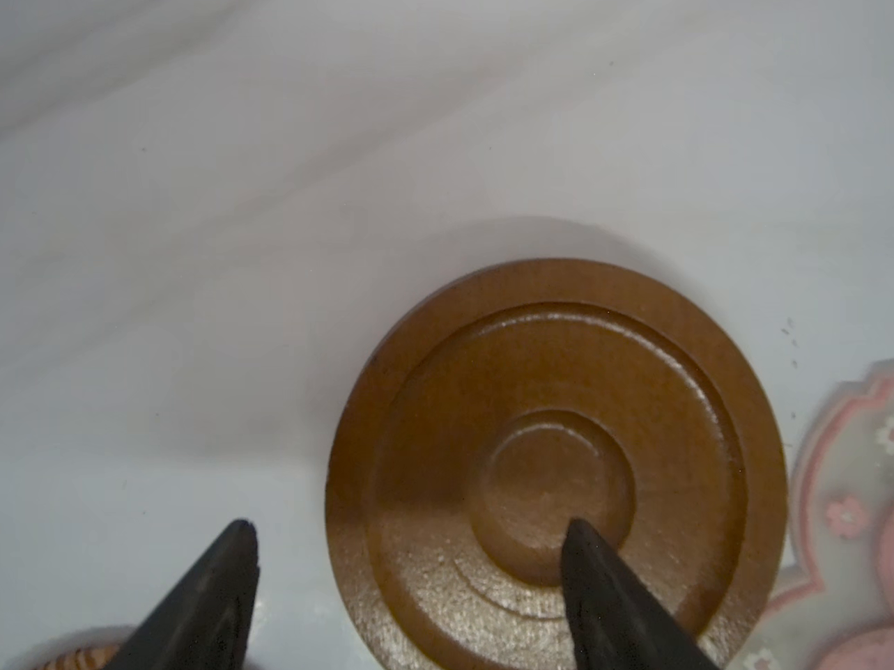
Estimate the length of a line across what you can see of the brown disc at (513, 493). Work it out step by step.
Real span: about 10.9 cm
Opposite edges: (330, 549), (772, 414)
Span in pixels = sqrt((772 - 330)^2 + (549 - 414)^2) = 462 px
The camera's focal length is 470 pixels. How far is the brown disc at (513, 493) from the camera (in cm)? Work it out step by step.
Depth = focal length * real span / span in pixels = 470 * 10.9 / 462 = 11.1 cm
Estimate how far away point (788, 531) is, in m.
0.120
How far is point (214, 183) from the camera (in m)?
0.118
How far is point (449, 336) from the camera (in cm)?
11.0
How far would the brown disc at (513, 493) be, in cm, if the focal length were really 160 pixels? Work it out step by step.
Depth = focal length * real span / span in pixels = 160 * 10.9 / 462 = 3.8 cm
